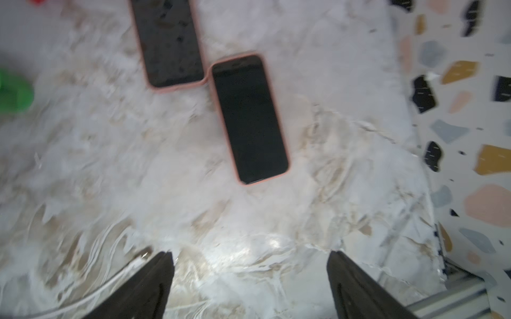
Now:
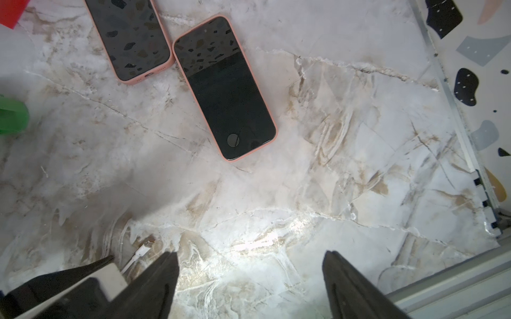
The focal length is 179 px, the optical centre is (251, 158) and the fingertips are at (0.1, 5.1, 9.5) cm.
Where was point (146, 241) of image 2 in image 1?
[142, 253]
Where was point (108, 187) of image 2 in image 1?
[110, 190]
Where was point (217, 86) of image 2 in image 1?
[244, 113]
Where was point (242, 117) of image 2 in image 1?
[262, 146]
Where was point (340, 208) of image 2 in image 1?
[332, 242]
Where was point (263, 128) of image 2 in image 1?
[279, 160]
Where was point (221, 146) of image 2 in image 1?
[240, 169]
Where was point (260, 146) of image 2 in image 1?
[274, 176]
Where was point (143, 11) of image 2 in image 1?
[186, 29]
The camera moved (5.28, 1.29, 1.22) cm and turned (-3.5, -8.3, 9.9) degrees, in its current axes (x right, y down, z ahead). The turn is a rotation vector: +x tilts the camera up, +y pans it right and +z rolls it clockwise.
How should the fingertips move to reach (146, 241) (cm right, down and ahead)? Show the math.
In image 1: (142, 253)
Lens distortion: small
With the camera's turn undone = (142, 253) rotated by (3.5, 8.3, -9.9) degrees = (192, 247)
Parallax in x = 192 − 146 = 46 px
Pixels from centre = 192 − 251 = -59 px
Depth = (focal length × move right − pixels from centre × move ahead) ÷ parallax = (179 × 5.28 − (-59) × 1.22) ÷ 46 = (945.12 − (-71.98)) ÷ 46 = 1017.1 ÷ 46 = 22.1 cm
Right of the camera ≈ -12.9 cm
Down from the camera ≈ 9.6 cm
Offset = (right, down, depth) − fingertips = (-12.9, 9.6, 22.1) − (0.1, 5.1, 9.5) = (-13.0, 4.5, 12.6) cm
If I closed now, would that point be between the fingertips? no
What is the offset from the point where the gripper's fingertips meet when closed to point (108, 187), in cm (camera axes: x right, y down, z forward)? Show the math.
In image 1: (110, 190)
Lens distortion: small
With the camera's turn undone = (110, 190) rotated by (3.5, 8.3, -9.9) degrees = (155, 196)
Parallax in x = 155 − 108 = 47 px
Pixels from centre = 155 − 251 = -96 px
Depth = (focal length × move right − pixels from centre × move ahead) ÷ parallax = (179 × 5.28 − (-96) × 1.22) ÷ 47 = (945.12 − (-117.12)) ÷ 47 = 1062.24 ÷ 47 = 22.6 cm
Right of the camera ≈ -18.1 cm
Down from the camera ≈ 3.5 cm
Offset = (right, down, depth) − fingertips = (-18.1, 3.5, 22.6) − (0.1, 5.1, 9.5) = (-18.2, -1.6, 13.1) cm
If I closed now, would that point be between the fingertips? no
